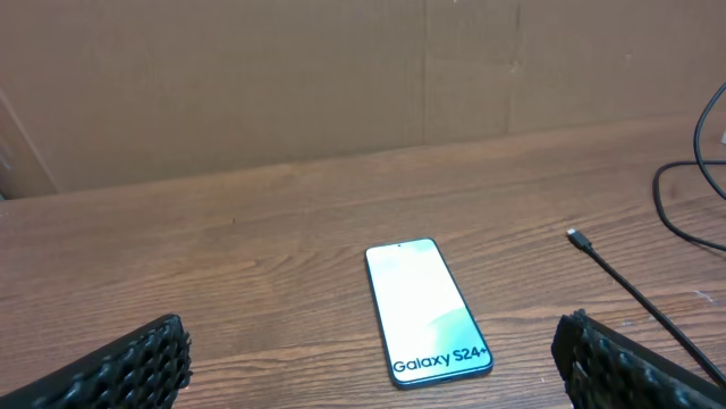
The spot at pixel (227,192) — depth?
0.547 m.
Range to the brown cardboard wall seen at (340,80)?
0.576 m.
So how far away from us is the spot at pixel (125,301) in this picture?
0.363 m.
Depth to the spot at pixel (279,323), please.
0.322 m.
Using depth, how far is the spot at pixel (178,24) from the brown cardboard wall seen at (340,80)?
0.245 m.
